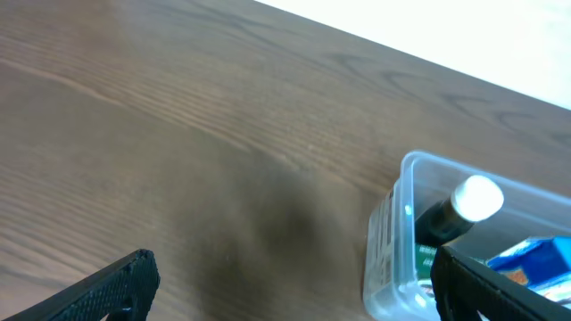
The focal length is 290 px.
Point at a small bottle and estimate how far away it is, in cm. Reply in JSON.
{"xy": [475, 201], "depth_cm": 21.7}
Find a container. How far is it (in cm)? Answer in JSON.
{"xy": [533, 213], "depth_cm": 26.9}
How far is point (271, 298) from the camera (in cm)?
25.3
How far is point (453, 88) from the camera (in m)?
0.511
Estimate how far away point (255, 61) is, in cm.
44.0
